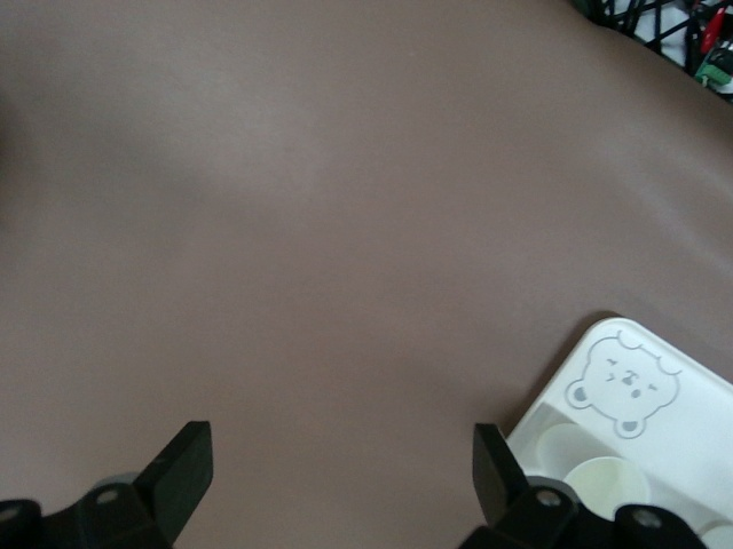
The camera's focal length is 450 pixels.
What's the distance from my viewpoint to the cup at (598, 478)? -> 36.7 cm
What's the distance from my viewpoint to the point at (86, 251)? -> 43.5 cm
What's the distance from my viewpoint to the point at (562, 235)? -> 42.4 cm
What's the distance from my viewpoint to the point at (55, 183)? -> 42.6 cm
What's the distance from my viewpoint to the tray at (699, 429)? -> 44.6 cm
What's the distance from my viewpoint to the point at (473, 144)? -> 41.4 cm
